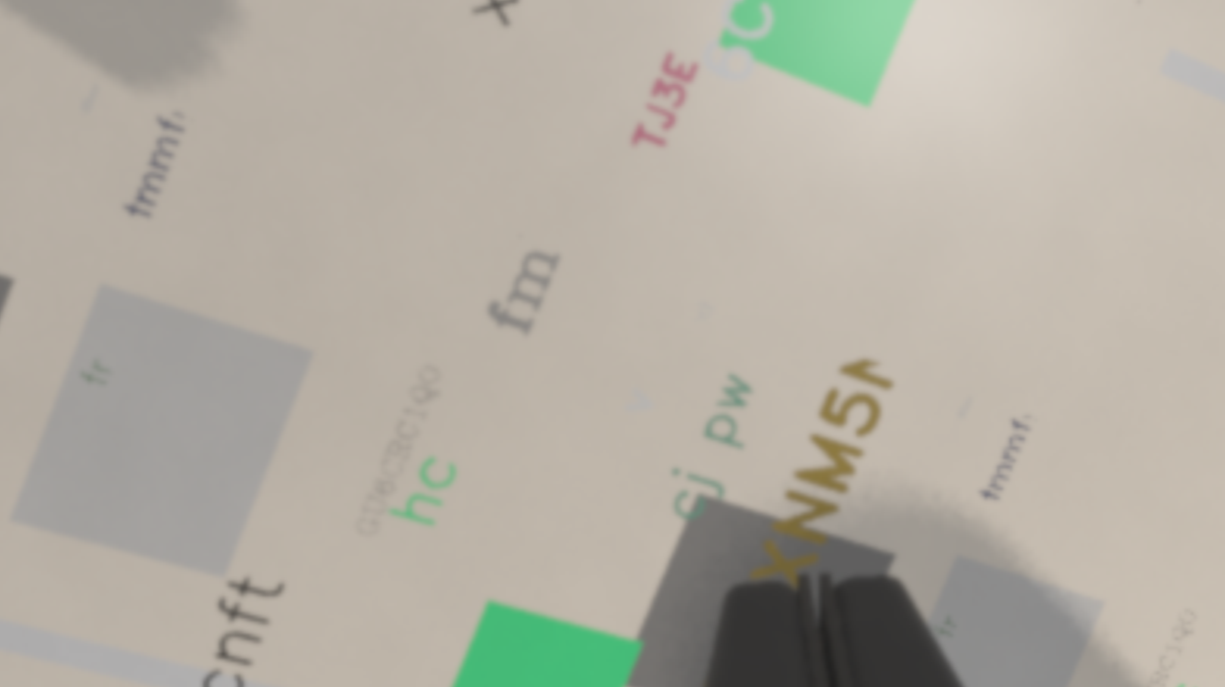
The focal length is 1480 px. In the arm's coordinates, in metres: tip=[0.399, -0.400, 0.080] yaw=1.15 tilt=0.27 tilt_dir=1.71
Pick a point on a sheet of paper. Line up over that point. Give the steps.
Sheet of paper: at (589, 226)
Spot straight below the gripper: (730, 498)
Gap right in the image ≈ -0.013 m
Gap up in the image ≈ 0.030 m
Image right, in the arm's axes = (cos(yaw), sin(yaw)) = (cos(1.15), sin(1.15)) = (0.408, 0.913)
Image up, in the arm's axes = (-sin(yaw), cos(yaw)) = (-0.913, 0.408)
Move = gap right · image right + gap up · image up = -0.013 · (0.408, 0.913) + 0.030 · (-0.913, 0.408) = (-0.033, 0.000) m
New position = tip + move = (0.399, -0.400) + (-0.033, 0.000) = (0.366, -0.400) m
Distance to move = √((-0.033)² + 0.000²) = 0.033 m
Lined up before the move (within 0.02 m)? 0.033 ≥ 0.02, so no
